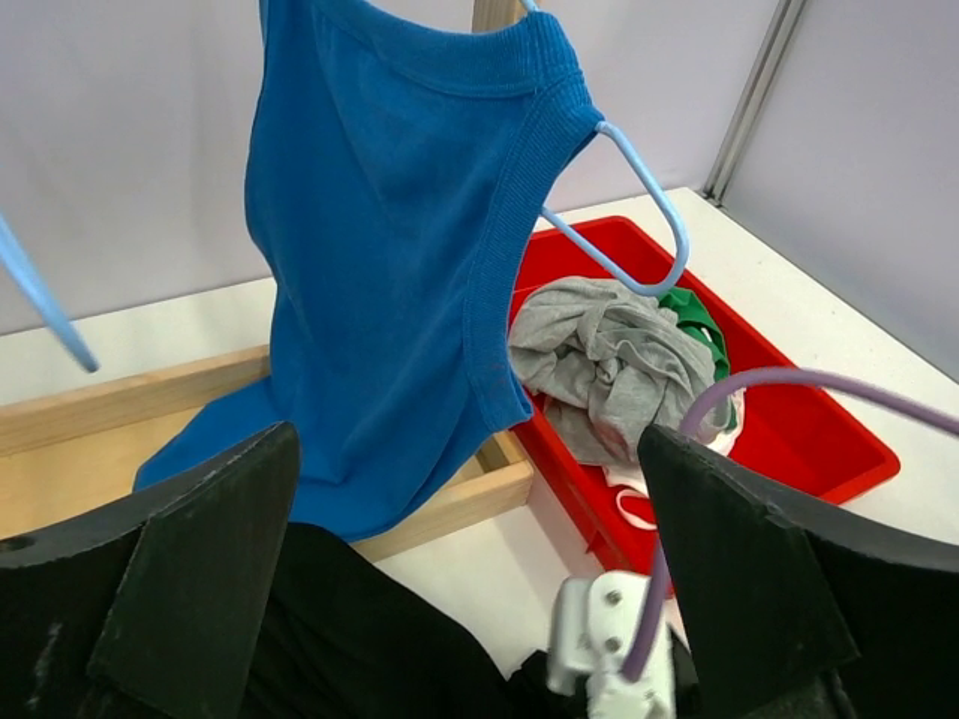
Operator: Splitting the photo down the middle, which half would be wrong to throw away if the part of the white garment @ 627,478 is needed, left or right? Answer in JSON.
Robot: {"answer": "right"}
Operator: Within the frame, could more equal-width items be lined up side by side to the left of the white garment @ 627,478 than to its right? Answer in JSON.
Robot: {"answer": "yes"}
